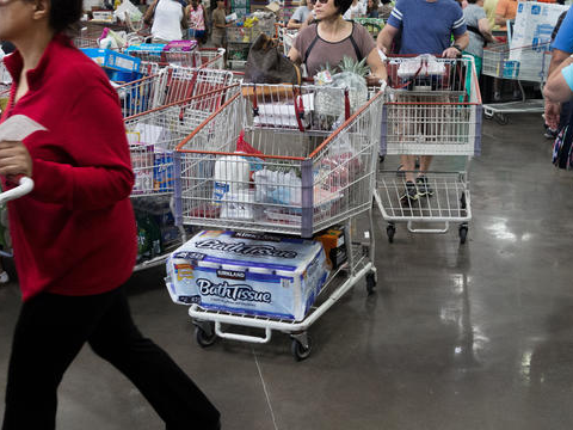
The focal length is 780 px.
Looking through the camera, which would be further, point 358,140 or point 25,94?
point 358,140

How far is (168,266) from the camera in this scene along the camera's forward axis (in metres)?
4.20

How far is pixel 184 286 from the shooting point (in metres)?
4.16

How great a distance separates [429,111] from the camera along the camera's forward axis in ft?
19.8

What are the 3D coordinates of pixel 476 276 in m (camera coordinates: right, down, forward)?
(1.27, 0.41, 5.21)

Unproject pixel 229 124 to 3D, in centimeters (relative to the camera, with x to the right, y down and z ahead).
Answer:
(-34, -53, 460)

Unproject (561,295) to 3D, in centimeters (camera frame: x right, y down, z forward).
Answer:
(170, 50, 486)

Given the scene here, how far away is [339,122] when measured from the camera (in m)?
4.38

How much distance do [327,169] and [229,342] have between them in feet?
3.62

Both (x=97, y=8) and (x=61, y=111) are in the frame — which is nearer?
(x=61, y=111)

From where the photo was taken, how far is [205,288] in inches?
162

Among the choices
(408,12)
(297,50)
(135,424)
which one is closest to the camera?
(135,424)

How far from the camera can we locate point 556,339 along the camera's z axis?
427 centimetres

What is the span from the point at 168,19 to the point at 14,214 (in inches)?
320

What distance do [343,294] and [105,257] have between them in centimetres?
248

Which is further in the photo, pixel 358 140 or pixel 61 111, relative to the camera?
pixel 358 140

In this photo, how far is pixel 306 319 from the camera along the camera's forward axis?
4.03 metres

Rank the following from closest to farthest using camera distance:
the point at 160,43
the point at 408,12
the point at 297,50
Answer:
the point at 297,50 < the point at 408,12 < the point at 160,43

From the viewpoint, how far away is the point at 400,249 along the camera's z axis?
5.77 meters

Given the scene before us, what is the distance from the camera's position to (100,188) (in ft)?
6.74

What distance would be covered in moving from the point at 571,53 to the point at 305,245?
2.39 meters

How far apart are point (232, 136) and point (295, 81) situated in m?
0.50

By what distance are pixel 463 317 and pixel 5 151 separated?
10.8ft
